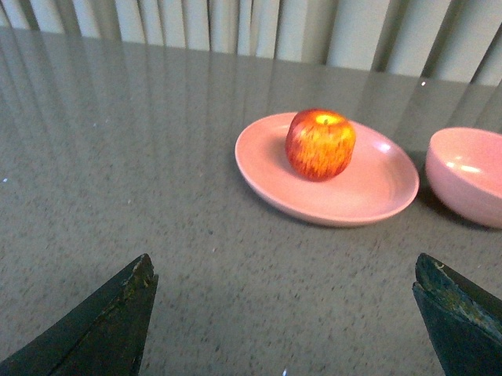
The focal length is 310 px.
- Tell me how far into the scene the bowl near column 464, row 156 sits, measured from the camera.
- 36.4 centimetres
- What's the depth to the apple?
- 29.5 centimetres
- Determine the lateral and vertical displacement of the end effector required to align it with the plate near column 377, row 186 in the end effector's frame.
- 12.8 centimetres right, 9.3 centimetres down
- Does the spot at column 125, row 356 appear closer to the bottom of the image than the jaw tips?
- yep
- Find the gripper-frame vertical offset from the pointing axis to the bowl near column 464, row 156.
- 7.6 centimetres down
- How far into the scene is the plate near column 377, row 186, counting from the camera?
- 33.6 centimetres
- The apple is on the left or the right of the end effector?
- right
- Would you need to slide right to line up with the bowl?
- yep
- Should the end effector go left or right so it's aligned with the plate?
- right
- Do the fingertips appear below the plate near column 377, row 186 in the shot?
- yep
